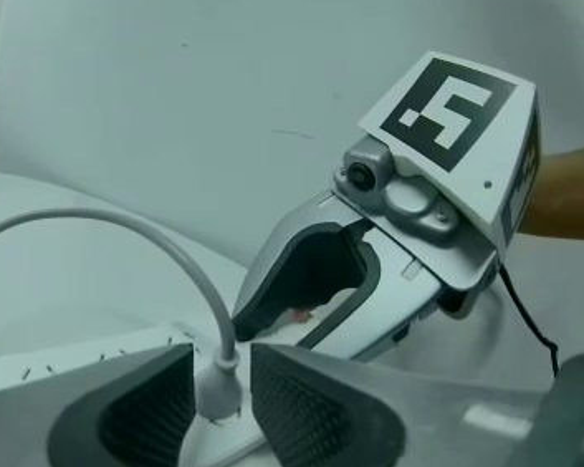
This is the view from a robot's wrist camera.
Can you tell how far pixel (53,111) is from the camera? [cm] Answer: 30.0 cm
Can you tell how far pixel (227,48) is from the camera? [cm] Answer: 24.4 cm
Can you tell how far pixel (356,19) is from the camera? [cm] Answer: 21.9 cm
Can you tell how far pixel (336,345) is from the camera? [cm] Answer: 11.7 cm
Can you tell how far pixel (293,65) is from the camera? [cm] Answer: 24.4 cm
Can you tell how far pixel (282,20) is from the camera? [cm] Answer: 22.8 cm
